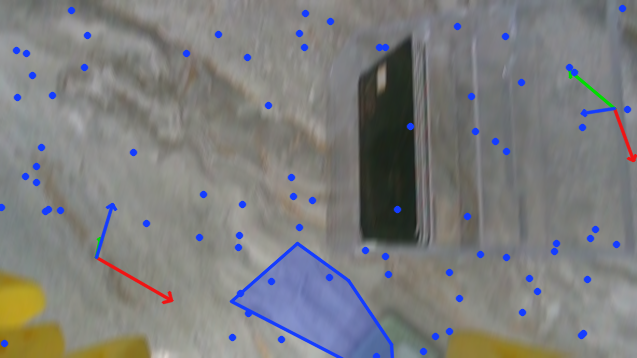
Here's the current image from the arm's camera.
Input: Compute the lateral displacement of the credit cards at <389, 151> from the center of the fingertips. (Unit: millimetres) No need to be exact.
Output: Right 44 mm.
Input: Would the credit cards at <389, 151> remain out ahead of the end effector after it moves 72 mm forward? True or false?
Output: True.
